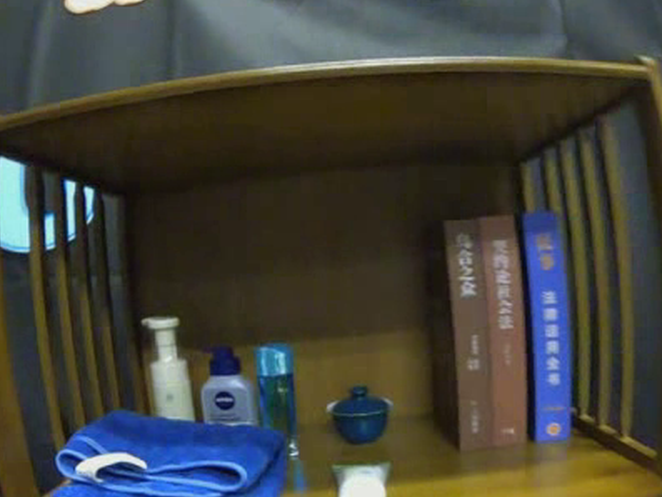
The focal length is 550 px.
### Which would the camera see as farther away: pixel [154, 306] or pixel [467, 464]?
Pixel [154, 306]

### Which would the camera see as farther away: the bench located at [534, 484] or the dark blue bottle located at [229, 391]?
The dark blue bottle

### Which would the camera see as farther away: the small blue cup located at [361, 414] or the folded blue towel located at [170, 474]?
The small blue cup

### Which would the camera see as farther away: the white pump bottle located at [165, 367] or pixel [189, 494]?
The white pump bottle located at [165, 367]

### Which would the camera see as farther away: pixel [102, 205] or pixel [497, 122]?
Pixel [102, 205]

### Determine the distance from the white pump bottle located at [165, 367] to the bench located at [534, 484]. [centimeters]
Around 39.7 centimeters

